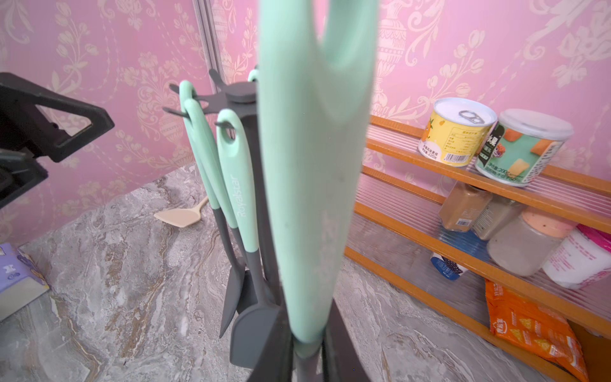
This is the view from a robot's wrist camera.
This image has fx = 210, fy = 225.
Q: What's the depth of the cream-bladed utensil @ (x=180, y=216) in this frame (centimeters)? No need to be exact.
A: 56 centimeters
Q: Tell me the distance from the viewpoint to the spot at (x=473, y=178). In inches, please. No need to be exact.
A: 11 inches
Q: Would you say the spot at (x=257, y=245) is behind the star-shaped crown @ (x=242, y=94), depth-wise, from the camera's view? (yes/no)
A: yes
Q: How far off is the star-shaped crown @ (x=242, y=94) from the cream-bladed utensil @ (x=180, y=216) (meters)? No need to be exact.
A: 0.52 meters
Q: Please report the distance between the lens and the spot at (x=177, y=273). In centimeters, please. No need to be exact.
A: 48 centimeters
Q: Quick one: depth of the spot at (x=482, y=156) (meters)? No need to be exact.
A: 0.29 meters
